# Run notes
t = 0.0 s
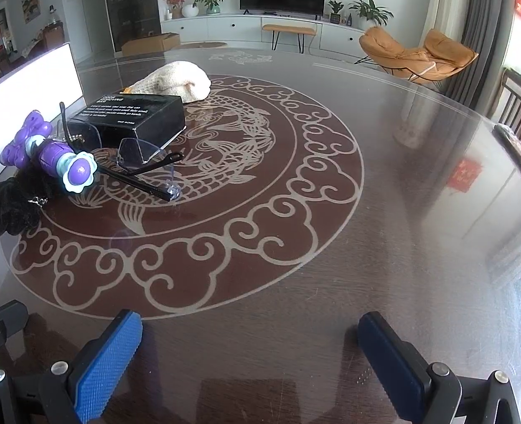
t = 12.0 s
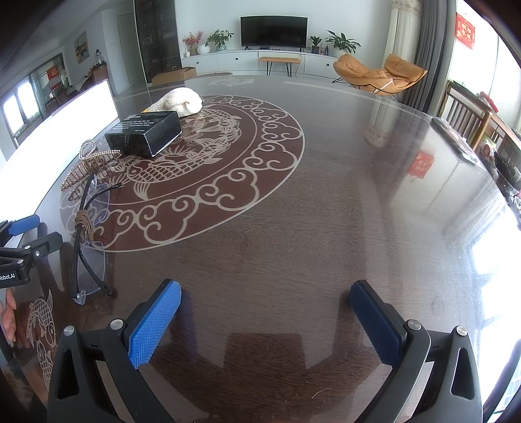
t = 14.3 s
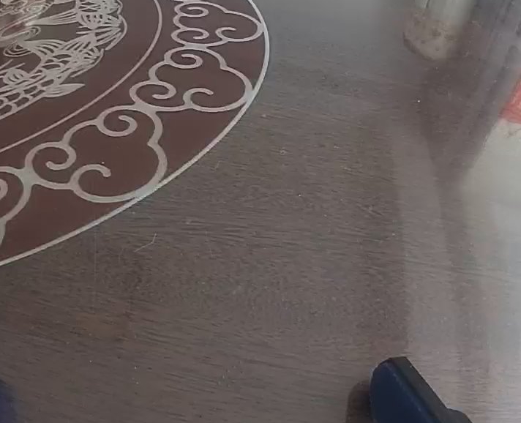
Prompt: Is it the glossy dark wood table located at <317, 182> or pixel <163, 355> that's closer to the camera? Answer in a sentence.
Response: It's pixel <163, 355>.

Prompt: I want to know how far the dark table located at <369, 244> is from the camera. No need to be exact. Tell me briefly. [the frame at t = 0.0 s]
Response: Depth: 14 cm.

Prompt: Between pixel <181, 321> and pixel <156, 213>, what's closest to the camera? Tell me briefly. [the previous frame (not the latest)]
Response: Should be pixel <181, 321>.

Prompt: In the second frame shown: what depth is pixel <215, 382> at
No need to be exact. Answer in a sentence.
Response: Its depth is about 8 cm.

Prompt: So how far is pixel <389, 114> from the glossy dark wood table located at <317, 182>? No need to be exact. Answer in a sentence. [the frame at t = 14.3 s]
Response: It's about 6 cm.

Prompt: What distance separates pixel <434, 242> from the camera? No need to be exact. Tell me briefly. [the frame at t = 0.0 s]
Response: Depth: 15 cm.

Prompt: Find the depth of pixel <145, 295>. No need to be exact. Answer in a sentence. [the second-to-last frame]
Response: The camera is 11 cm from pixel <145, 295>.

